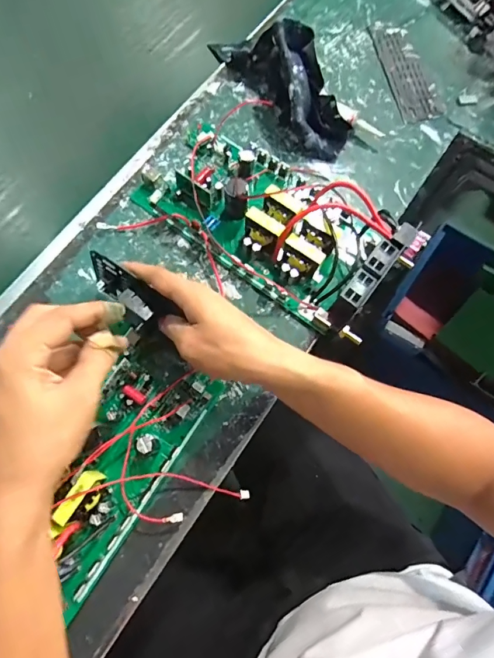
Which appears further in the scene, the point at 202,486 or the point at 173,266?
the point at 173,266

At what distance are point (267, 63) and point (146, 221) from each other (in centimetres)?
24.0

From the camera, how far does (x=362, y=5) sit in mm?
523

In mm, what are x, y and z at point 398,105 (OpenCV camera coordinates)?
(186, -274, 482)

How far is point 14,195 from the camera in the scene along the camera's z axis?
2.278ft

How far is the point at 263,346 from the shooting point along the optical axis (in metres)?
0.298

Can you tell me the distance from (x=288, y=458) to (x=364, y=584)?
17.0cm

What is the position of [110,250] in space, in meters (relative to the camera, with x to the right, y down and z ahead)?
(-0.145, -0.084, 0.419)

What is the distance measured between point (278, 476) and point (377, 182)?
399 millimetres

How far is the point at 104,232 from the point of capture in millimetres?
422

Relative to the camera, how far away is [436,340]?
977mm

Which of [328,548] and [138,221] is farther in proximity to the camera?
[328,548]

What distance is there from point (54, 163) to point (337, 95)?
510mm

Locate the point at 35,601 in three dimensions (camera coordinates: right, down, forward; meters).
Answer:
(-0.122, 0.158, 0.228)

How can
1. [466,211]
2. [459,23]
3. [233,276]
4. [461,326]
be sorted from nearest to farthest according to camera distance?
[233,276]
[459,23]
[461,326]
[466,211]

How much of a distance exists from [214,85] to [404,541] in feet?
2.024

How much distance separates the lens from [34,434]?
22.6cm

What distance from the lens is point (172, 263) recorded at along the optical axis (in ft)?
1.369

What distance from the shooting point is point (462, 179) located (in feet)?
1.745

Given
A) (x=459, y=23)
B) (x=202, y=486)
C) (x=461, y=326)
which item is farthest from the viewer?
(x=461, y=326)

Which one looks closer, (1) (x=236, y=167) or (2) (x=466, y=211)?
(1) (x=236, y=167)

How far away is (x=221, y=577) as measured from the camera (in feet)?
1.726

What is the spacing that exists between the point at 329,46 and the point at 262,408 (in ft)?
1.517
